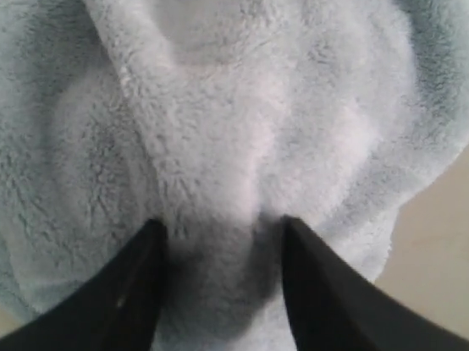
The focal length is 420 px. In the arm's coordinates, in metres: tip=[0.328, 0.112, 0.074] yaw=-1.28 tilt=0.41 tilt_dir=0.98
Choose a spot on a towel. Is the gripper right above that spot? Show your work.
Towel: pixel (217, 95)
Where the gripper would land: (222, 252)
Offset right in the picture ≈ -0.001 m
Offset up in the picture ≈ 0.045 m
Picture right, in the arm's axes = (cos(yaw), sin(yaw)) = (cos(-1.28), sin(-1.28)) = (0.287, -0.958)
Picture up, in the arm's axes = (-sin(yaw), cos(yaw)) = (0.958, 0.287)
Move = offset right · picture right + offset up · picture up = -0.001 · (0.287, -0.958) + 0.045 · (0.958, 0.287) = (0.043, 0.014) m
Goal = tip + move = (0.328, 0.112) + (0.043, 0.014) = (0.371, 0.126) m
Distance to move = √(0.043² + 0.014²) = 0.045 m
Lined up (within 0.02 m)? 0.045 ≥ 0.02, so no
